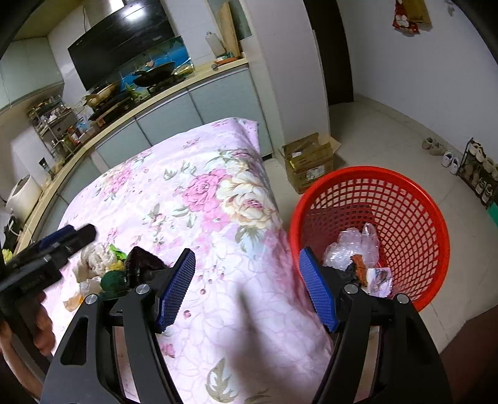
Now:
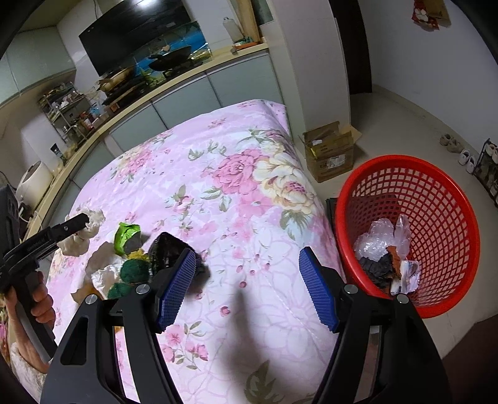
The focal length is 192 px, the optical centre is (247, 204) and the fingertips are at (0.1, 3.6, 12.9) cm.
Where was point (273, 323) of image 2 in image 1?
[226, 325]
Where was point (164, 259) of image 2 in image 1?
[136, 269]
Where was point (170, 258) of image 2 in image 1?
[141, 268]
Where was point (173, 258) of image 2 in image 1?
[144, 268]
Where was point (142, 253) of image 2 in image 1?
[122, 265]
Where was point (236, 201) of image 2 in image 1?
[200, 218]
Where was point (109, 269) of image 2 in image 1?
[96, 279]
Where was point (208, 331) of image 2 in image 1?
[174, 331]
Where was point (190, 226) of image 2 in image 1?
[161, 240]
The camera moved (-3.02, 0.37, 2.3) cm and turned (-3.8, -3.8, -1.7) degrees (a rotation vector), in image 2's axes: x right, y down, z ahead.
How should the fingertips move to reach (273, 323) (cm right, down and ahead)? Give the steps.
Match in image 1: (226, 325)
Lens distortion: too large to triangulate
Estimated depth ≈ 12.1 cm
Right of the camera ≈ 2.0 cm
Down from the camera ≈ 8.9 cm
Offset = (right, down, depth) − fingertips = (2.0, 8.9, 12.1) − (0.1, 3.6, 12.9) = (1.9, 5.3, -0.8) cm
If I closed now, would that point be between the fingertips? no
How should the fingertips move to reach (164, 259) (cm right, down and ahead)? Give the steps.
Match in image 1: (136, 269)
Lens distortion: too large to triangulate
Estimated depth ≈ 14.2 cm
Right of the camera ≈ -6.7 cm
Down from the camera ≈ 4.5 cm
Offset = (right, down, depth) − fingertips = (-6.7, 4.5, 14.2) − (0.1, 3.6, 12.9) = (-6.8, 0.9, 1.3) cm
If I closed now, would that point be between the fingertips? no
